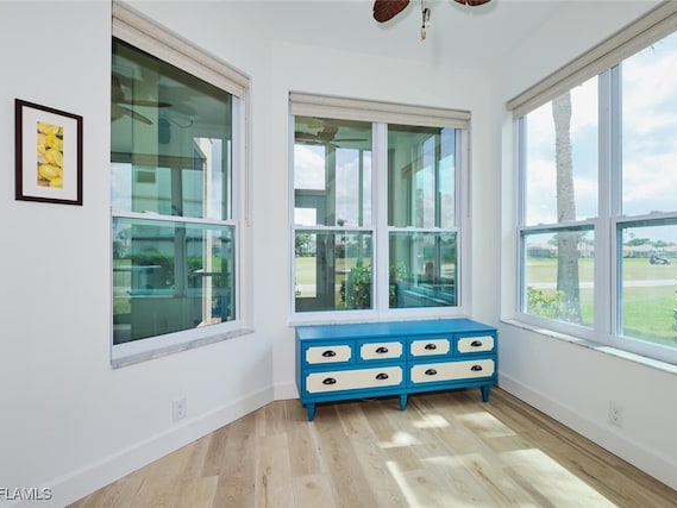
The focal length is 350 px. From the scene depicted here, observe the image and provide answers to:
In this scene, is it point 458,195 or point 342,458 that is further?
point 458,195

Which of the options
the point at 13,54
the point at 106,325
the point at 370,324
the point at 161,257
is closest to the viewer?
the point at 13,54

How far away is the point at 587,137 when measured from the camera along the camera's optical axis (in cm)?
238

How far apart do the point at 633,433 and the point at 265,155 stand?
2.98m

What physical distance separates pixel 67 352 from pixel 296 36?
2.61 m

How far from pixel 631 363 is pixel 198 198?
2.87m

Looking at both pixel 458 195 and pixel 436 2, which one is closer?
pixel 436 2

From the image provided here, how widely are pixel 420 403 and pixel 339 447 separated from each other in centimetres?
90

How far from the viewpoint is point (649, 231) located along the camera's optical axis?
79.0 inches

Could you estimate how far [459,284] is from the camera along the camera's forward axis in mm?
3368

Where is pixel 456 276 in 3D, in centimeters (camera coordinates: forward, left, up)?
(338, -114, -22)

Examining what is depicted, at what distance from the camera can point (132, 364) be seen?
197 centimetres

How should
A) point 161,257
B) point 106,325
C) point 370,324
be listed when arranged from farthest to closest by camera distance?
point 370,324, point 161,257, point 106,325

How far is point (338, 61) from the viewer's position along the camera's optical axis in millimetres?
2953

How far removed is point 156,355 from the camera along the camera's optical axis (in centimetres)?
208

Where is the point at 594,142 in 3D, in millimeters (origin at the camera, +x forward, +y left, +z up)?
(2327, -1721, 751)

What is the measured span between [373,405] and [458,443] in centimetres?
76

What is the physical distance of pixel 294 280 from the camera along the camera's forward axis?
10.00 ft

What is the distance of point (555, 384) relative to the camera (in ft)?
8.22

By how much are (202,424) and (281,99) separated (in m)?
2.45

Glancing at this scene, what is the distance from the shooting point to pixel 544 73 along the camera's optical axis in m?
2.62

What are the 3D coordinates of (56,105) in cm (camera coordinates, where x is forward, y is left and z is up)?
(170, 131, 69)
